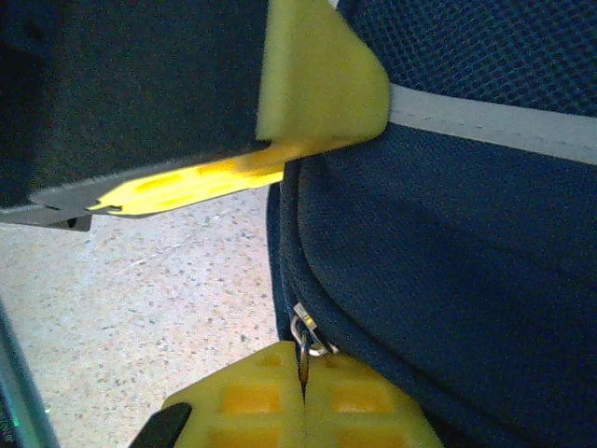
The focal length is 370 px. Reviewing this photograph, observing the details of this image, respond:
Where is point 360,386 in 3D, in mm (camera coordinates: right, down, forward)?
(12, 31, 71)

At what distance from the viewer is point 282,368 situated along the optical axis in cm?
7.6

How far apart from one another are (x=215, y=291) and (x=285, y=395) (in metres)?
0.172

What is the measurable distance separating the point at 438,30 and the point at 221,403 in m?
0.087

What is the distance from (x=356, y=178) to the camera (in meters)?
0.091

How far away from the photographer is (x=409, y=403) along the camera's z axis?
0.205 ft

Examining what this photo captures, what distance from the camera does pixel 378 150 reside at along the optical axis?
3.45 inches

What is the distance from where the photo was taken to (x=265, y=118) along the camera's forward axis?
52 millimetres

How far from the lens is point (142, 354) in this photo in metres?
0.257

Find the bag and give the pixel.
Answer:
(466,261)

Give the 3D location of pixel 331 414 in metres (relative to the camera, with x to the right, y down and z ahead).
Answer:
(0.005, 0.031, 0.060)

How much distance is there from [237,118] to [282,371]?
0.168ft

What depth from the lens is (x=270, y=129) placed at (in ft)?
0.172

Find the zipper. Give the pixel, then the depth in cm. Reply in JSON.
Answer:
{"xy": [306, 317], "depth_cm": 9.0}

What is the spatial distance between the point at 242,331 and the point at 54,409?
21.3 centimetres

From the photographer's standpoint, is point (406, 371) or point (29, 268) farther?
point (29, 268)

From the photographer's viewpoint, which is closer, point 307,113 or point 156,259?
point 307,113

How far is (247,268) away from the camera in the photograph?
0.220 metres

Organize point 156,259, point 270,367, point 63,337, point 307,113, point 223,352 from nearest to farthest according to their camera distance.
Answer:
1. point 307,113
2. point 270,367
3. point 223,352
4. point 156,259
5. point 63,337
